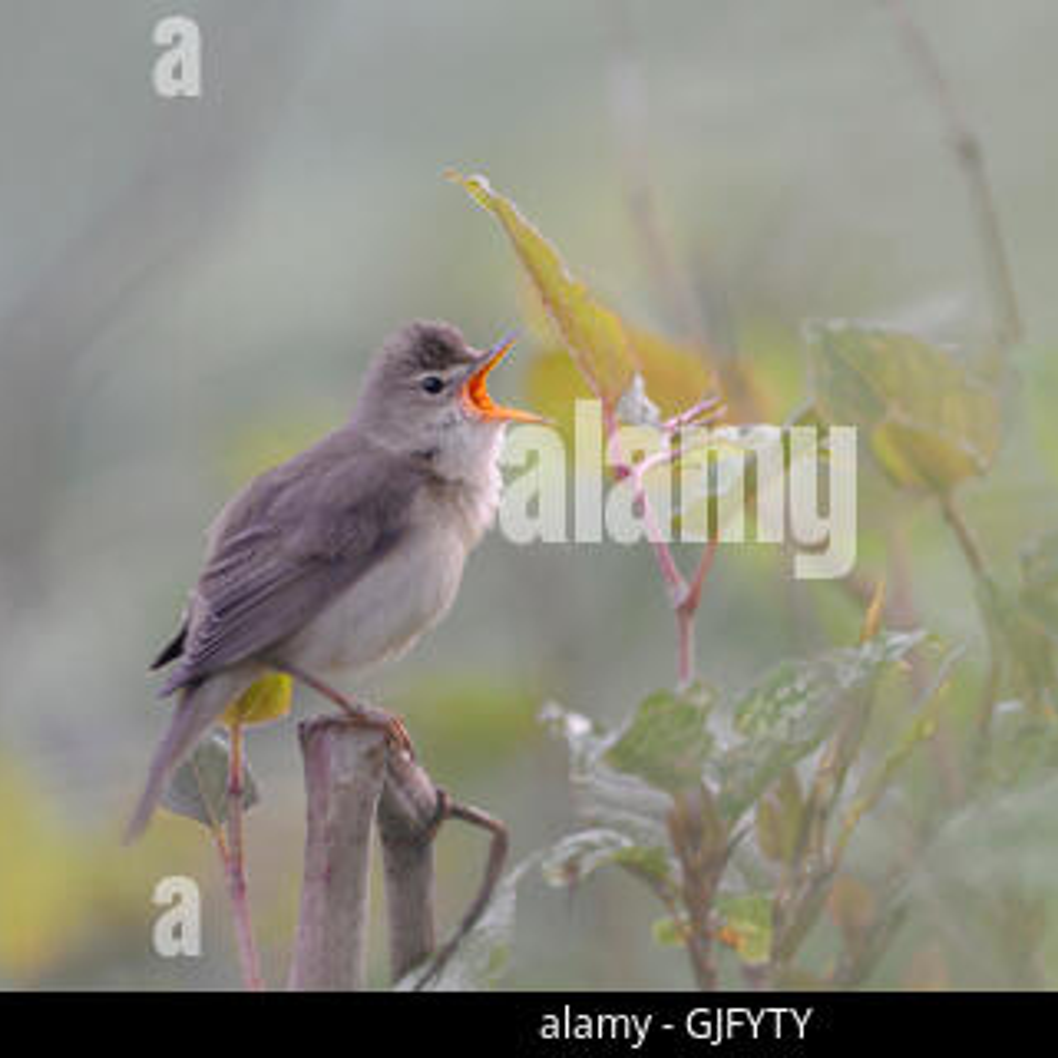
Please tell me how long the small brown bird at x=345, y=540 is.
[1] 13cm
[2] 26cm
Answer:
1
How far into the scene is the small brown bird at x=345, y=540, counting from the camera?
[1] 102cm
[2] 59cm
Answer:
2
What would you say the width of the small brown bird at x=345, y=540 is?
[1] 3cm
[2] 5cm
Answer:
2
